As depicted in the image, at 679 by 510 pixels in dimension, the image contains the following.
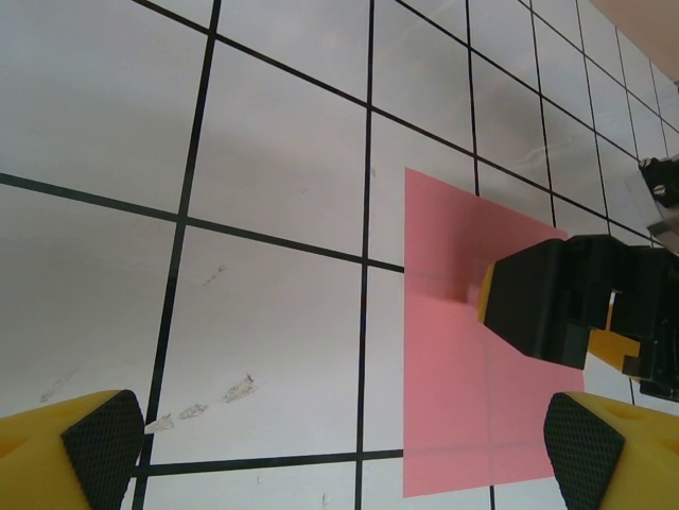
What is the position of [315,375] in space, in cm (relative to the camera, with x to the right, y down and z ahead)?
(-1.1, 5.7, 20.3)

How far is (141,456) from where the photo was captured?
156mm

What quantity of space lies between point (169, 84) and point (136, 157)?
1.62 inches

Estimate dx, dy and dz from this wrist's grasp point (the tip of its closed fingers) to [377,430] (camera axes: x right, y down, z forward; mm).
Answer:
(19, 55, 122)

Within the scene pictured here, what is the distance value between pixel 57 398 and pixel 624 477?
165 millimetres

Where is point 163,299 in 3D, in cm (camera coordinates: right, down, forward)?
(-7.1, 1.7, 17.2)

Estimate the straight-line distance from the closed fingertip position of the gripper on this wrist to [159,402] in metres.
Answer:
0.10

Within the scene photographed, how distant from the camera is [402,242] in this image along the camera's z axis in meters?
0.25

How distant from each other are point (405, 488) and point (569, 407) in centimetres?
16.0

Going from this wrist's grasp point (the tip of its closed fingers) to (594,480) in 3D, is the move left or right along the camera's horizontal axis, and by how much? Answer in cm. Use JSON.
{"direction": "right", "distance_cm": 4.6}

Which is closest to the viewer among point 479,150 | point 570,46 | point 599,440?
point 599,440

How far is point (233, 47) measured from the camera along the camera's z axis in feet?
0.71

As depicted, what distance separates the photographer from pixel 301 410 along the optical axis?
195 mm

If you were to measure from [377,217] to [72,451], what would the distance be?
19.6 cm

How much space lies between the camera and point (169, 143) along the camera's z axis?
0.612ft

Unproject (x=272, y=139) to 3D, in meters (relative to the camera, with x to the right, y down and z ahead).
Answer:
(-0.034, -0.061, 0.217)

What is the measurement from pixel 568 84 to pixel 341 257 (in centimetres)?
36.1

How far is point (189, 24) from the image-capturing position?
0.671ft

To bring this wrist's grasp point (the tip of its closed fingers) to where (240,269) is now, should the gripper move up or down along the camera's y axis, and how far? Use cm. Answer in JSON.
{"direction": "up", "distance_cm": 2.9}

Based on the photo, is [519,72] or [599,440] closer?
[599,440]

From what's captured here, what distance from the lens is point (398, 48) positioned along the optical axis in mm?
289

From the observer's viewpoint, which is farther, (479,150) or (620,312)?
(479,150)

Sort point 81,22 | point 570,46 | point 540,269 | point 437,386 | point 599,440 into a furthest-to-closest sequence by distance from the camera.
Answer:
1. point 570,46
2. point 437,386
3. point 540,269
4. point 81,22
5. point 599,440

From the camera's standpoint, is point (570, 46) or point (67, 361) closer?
point (67, 361)

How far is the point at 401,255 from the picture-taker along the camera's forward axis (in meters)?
0.25

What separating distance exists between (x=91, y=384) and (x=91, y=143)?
0.09 m

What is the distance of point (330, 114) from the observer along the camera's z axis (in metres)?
0.24
